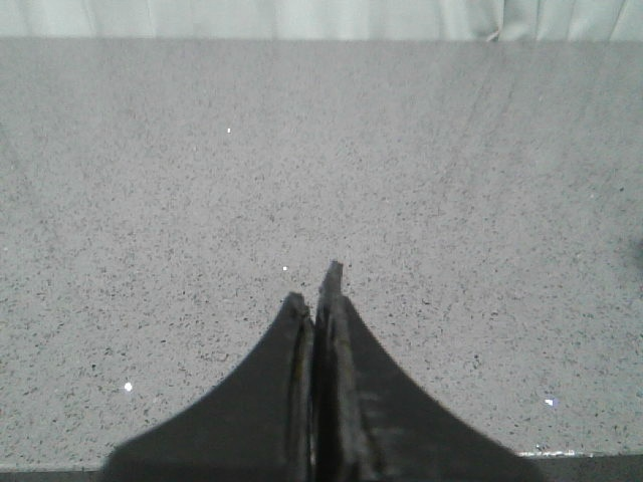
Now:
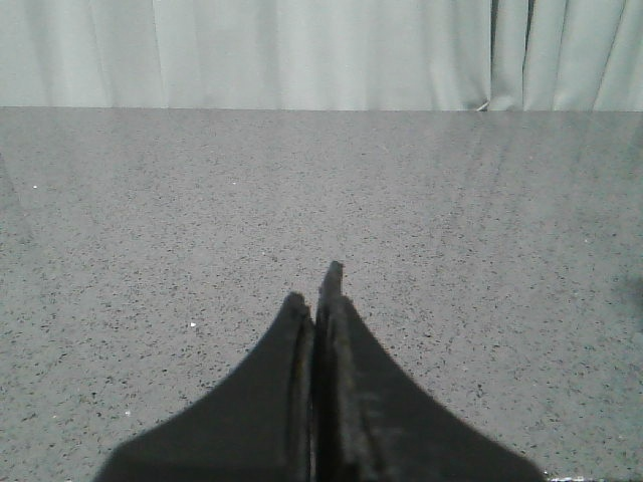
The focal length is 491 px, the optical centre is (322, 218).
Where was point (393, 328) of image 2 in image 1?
[392, 295]
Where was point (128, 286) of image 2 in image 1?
[122, 249]
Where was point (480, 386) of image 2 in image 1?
[477, 356]
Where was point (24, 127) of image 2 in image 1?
[5, 62]
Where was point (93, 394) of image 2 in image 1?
[93, 366]
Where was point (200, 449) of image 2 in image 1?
on the gripper
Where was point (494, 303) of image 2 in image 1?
[495, 267]
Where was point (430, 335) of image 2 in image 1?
[428, 303]
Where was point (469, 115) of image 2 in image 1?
[478, 47]
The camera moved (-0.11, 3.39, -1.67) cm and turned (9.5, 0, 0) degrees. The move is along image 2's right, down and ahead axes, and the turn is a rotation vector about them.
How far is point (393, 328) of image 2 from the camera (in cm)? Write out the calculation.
Match in image 1: (392, 295)
Lens distortion: small
With the camera's turn undone = (392, 295) rotated by (-9.5, 0, 0) degrees = (395, 381)
Parallax in y = 381 - 328 = 53 px
Pixels from centre = 381 - 218 = 163 px
Depth = (focal length * move down - pixels from centre * move ahead) / parallax = (491 * 3.39 - 163 * (-1.67)) / 53 = (1664.49 - (-272.21)) / 53 = 1936.7 / 53 = 36.5 cm
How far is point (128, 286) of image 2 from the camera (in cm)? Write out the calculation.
Match in image 1: (122, 249)
Lens distortion: small
With the camera's turn undone = (122, 249) rotated by (-9.5, 0, 0) degrees = (117, 332)
Parallax in y = 332 - 286 = 46 px
Pixels from centre = 332 - 218 = 114 px
Depth = (focal length * move down - pixels from centre * move ahead) / parallax = (491 * 3.39 - 114 * (-1.67)) / 46 = (1664.49 - (-190.38)) / 46 = 1854.87 / 46 = 40.3 cm
